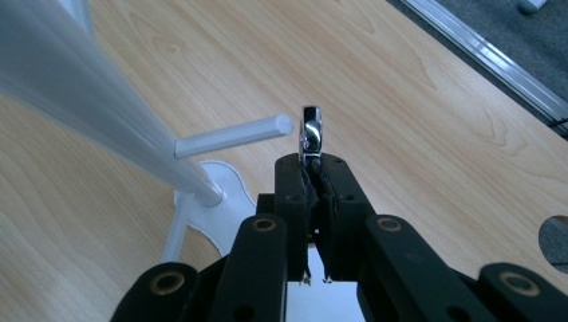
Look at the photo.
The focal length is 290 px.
[request] Camera distance of pixel x=298, y=255?
(A) 1.9cm (B) 7.9cm (C) 3.9cm
[reply] (B)
[request] Would you say pixel x=300, y=238 lies more than 20cm from where the camera is?
(A) Yes (B) No
[reply] (B)
[request] How far does pixel x=216, y=274 lie from the point of view of this shot?
(A) 6.6cm (B) 3.3cm
[reply] (A)
